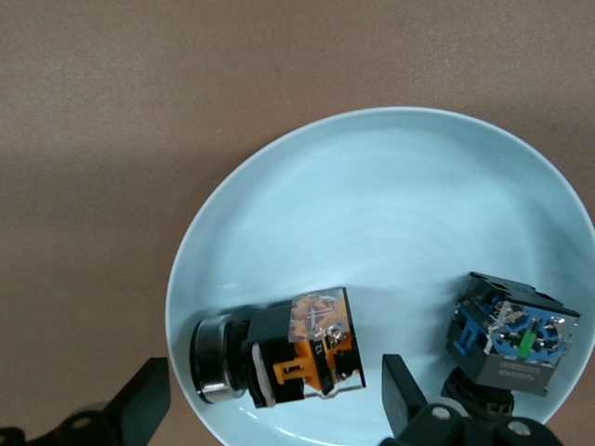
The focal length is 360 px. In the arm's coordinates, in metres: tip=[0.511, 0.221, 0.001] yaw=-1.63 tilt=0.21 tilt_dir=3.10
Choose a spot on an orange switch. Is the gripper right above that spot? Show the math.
Orange switch: at (284, 358)
Spot straight below the gripper: (278, 363)
Offset right in the image ≈ 0.004 m
Offset up in the image ≈ 0.019 m
Image right, in the arm's axes = (cos(yaw), sin(yaw)) = (cos(-1.63), sin(-1.63)) = (-0.059, -0.998)
Image up, in the arm's axes = (-sin(yaw), cos(yaw)) = (0.998, -0.059)
Move = offset right × image right + offset up × image up = 0.004 × (-0.059, -0.998) + 0.019 × (0.998, -0.059) = (0.019, -0.005) m
Goal = tip + move = (0.511, 0.221) + (0.019, -0.005) = (0.530, 0.216) m
Distance to move = √(0.019² + (-0.005)²) = 0.01965 m
Lined up (within 0.02 m)? 0.01965 < 0.02, so yes
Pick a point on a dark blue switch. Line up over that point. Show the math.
Dark blue switch: at (514, 337)
Spot straight below the gripper: (278, 363)
Offset right in the image ≈ 0.097 m
Offset up in the image ≈ 0.022 m
Image right, in the arm's axes = (cos(yaw), sin(yaw)) = (cos(-1.63), sin(-1.63)) = (-0.059, -0.998)
Image up, in the arm's axes = (-sin(yaw), cos(yaw)) = (0.998, -0.059)
Move = offset right × image right + offset up × image up = 0.097 × (-0.059, -0.998) + 0.022 × (0.998, -0.059) = (0.016, -0.098) m
Goal = tip + move = (0.511, 0.221) + (0.016, -0.098) = (0.527, 0.123) m
Distance to move = √(0.016² + (-0.098)²) = 0.099 m
Lined up before the move (within 0.02 m)? 0.099 ≥ 0.02, so no
